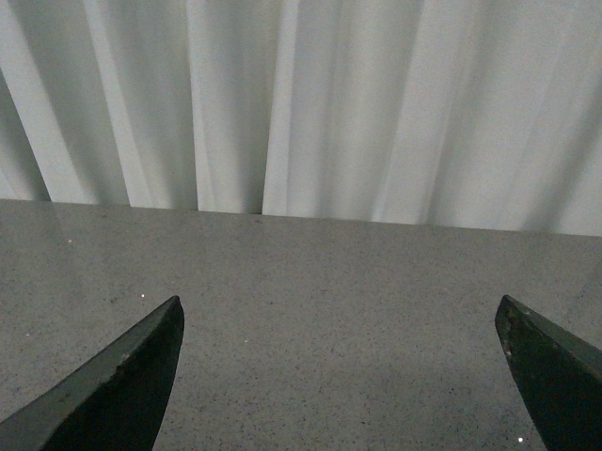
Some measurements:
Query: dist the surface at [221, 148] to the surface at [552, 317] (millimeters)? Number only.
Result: 553
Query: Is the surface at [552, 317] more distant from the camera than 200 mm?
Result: Yes.
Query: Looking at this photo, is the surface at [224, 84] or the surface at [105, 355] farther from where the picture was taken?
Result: surface at [224, 84]
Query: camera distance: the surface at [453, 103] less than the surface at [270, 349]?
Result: No.
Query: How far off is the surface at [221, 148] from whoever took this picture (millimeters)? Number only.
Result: 639
